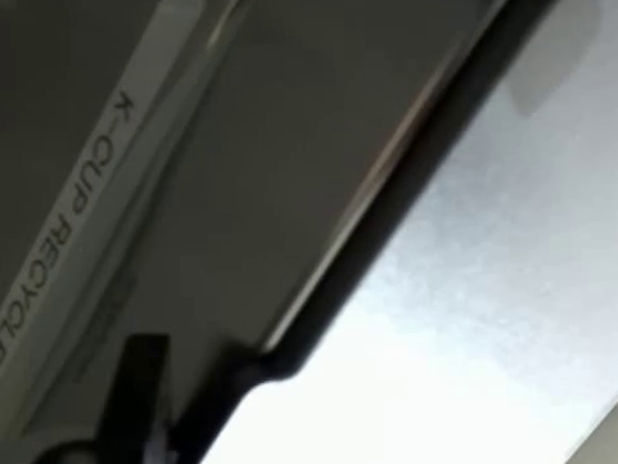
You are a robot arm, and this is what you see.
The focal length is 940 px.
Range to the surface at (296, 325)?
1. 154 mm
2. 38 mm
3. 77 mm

1

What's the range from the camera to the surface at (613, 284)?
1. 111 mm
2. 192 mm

2

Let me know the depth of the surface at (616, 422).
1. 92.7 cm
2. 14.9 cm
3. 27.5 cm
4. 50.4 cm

1

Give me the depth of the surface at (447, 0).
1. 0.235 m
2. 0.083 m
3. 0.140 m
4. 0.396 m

3

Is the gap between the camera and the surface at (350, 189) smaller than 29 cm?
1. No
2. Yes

2

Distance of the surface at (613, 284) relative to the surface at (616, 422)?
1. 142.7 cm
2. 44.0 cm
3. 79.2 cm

3

